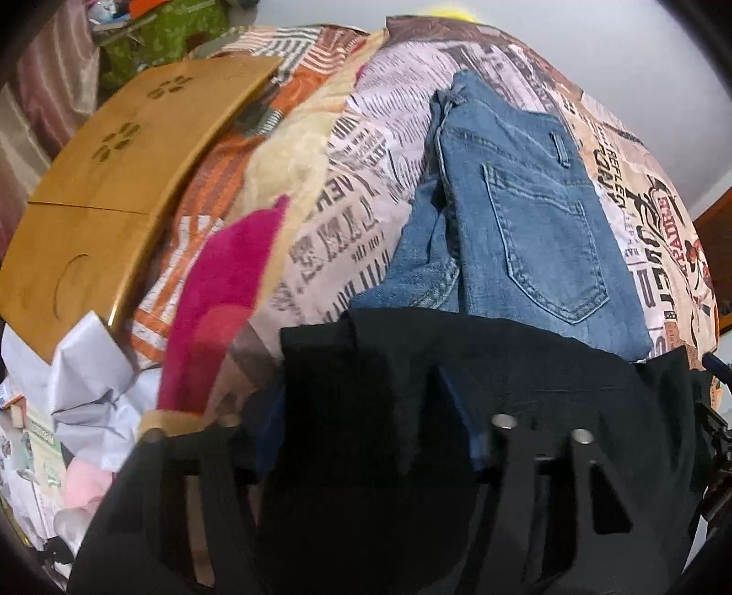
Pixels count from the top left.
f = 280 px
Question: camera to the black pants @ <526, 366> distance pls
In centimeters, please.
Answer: Depth: 12.9 cm.

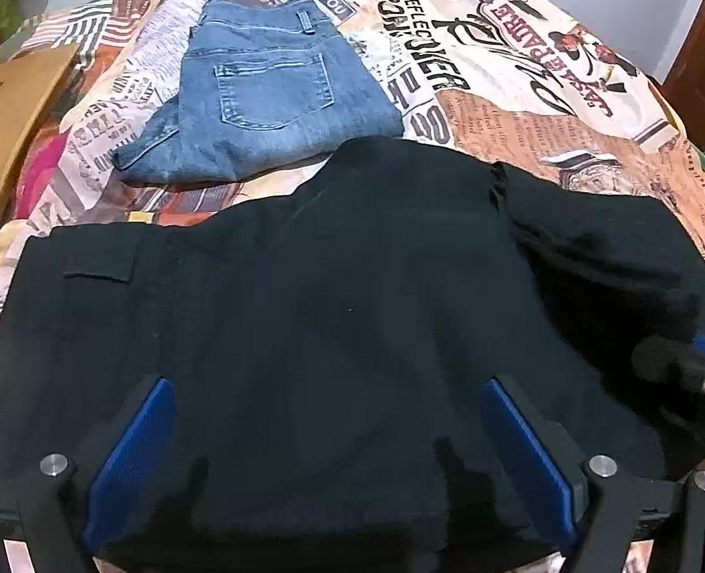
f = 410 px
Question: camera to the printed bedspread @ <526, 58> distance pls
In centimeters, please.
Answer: Depth: 42.4 cm.

